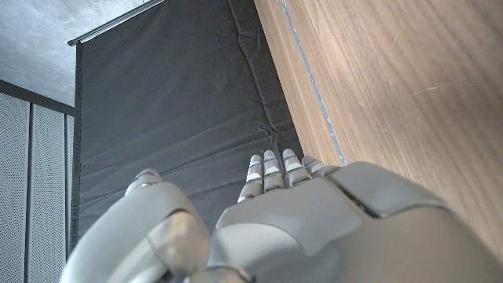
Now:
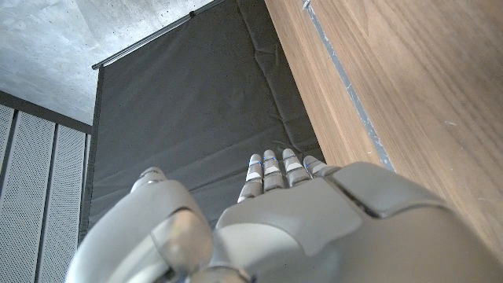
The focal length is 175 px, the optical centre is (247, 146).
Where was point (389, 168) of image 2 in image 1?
[335, 140]
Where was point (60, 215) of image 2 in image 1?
[45, 194]
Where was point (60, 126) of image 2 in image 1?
[36, 106]
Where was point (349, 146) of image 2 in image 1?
[312, 124]
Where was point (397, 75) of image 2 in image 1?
[335, 67]
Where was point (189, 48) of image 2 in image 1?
[172, 27]
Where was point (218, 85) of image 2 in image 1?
[203, 67]
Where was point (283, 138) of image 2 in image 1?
[262, 119]
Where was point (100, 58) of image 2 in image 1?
[77, 33]
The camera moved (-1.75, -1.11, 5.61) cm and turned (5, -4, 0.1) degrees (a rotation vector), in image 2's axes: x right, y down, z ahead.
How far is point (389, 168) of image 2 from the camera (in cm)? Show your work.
Same point in image 1: (335, 140)
Lens distortion: small
With the camera's turn undone = (335, 140) rotated by (-5, 4, -0.1) degrees = (351, 155)
Parallax in x = 351 − 389 = -38 px
Pixels from centre = 351 − 247 = 104 px
Depth = (focal length × move right − pixels from centre × move ahead) / parallax = (175 × (-1.75) − 104 × 5.61) / (-38) = (-306.25 − 583.44) / (-38) = -889.69 / (-38) = 23.4 cm
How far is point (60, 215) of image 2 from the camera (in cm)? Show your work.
Same point in image 1: (45, 194)
Lens distortion: small, but non-square pixels can throw off triangulation
Depth ≈ 109.5 cm
